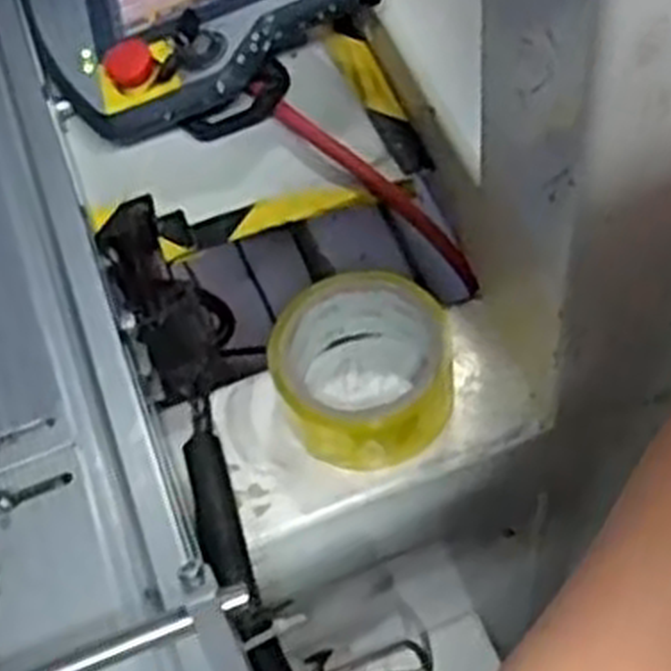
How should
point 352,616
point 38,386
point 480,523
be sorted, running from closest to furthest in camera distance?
point 38,386 < point 480,523 < point 352,616

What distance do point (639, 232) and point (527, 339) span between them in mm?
155

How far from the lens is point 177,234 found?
64.0 centimetres

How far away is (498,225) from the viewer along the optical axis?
0.614 metres

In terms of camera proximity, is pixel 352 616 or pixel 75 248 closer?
pixel 75 248

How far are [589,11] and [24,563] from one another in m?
0.333

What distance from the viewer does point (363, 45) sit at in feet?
2.245

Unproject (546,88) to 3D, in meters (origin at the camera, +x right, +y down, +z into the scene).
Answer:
(0.082, -0.096, 0.429)

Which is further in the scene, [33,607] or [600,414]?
[600,414]

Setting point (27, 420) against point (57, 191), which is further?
point (57, 191)

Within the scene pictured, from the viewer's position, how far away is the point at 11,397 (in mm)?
543

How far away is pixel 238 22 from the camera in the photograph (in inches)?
24.62

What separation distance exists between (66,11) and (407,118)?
0.216 metres

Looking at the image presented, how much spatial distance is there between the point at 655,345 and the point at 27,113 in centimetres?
37.4

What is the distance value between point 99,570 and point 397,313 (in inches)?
8.59

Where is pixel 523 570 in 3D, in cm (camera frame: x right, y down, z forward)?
(13.3, 16.5, 80.0)

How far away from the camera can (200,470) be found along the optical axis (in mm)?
598

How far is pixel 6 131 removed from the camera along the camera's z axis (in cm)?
63.8

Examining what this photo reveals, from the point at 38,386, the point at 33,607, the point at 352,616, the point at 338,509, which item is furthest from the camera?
the point at 352,616

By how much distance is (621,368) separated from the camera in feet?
1.920

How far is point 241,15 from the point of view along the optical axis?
0.628 metres

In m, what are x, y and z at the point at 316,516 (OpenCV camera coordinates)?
(-0.010, 0.096, 0.605)

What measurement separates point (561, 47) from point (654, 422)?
0.319 m
